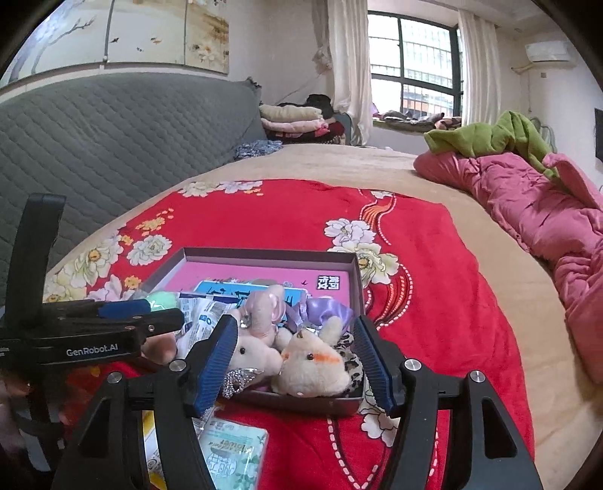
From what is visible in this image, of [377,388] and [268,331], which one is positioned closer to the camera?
[377,388]

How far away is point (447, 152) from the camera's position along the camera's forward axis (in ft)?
2.437

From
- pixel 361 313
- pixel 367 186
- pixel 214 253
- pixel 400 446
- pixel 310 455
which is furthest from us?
pixel 367 186

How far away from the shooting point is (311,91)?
2.211 meters

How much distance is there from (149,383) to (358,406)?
0.158 metres

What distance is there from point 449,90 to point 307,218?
3627 mm

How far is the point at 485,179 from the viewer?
60.5 centimetres

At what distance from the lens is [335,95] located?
6.796 ft

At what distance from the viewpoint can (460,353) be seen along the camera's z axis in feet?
0.675

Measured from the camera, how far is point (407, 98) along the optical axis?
251.9 centimetres

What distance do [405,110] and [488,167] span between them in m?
2.875

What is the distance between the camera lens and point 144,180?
2.289ft

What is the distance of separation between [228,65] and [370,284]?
79.44 inches

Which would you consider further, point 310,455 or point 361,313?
point 361,313

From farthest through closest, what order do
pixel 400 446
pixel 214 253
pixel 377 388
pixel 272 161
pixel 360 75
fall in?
pixel 360 75 → pixel 272 161 → pixel 214 253 → pixel 377 388 → pixel 400 446

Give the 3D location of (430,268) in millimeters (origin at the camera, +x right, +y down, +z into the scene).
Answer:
(217, 17, 336)

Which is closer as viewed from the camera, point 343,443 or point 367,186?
point 343,443

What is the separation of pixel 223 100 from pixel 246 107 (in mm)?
296

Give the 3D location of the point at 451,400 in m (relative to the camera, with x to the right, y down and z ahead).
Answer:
(0.058, 0.053, 0.061)

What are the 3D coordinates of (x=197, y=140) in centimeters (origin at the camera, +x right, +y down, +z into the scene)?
(-49.1, -57.8, 95.9)

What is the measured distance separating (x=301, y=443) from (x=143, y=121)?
1.030 m

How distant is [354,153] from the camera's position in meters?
1.273

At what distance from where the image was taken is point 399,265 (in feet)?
1.130
